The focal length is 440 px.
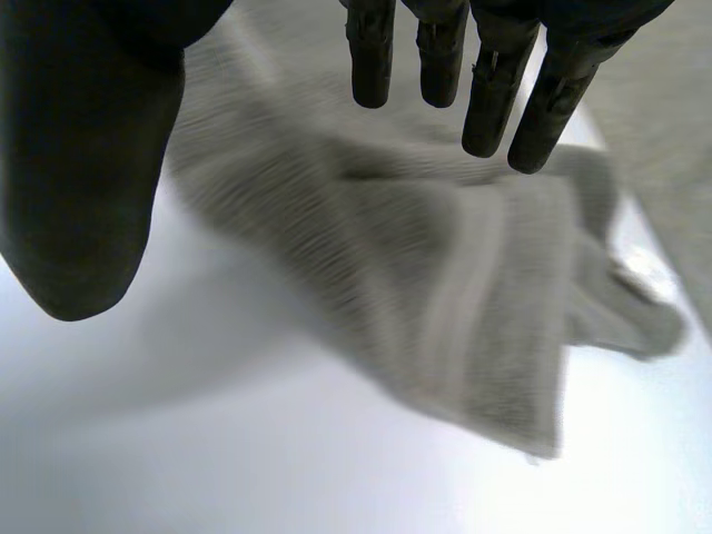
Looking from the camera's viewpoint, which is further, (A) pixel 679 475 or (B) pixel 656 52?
(B) pixel 656 52

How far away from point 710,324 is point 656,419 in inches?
11.45

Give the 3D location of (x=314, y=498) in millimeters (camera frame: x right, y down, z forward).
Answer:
(-17, 106, 196)

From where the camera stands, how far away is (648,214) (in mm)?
603

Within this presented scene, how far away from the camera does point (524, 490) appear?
246mm

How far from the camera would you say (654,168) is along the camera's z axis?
0.598 meters

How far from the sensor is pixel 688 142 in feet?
1.869

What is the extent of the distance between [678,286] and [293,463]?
1.927 ft

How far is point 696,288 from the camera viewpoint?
560mm

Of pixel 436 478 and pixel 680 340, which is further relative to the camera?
pixel 680 340

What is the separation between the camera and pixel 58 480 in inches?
6.37

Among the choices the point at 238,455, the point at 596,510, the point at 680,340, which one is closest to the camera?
the point at 238,455

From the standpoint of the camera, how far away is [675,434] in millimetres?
360

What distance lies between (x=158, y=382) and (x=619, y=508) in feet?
0.937

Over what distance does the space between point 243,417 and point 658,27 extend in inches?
28.81

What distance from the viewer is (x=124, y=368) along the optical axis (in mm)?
183

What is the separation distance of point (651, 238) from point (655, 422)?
12.96 inches

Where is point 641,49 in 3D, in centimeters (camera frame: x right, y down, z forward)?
(40.8, -30.2, 61.2)

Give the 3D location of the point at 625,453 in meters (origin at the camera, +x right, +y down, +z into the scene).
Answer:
(0.191, 0.133, 0.303)

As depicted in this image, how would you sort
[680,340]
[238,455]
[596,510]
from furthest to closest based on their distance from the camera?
[680,340] > [596,510] > [238,455]

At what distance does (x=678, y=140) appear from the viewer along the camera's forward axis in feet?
1.894

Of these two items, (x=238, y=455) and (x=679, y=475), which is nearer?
(x=238, y=455)

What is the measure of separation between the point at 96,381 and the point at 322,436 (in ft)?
0.333
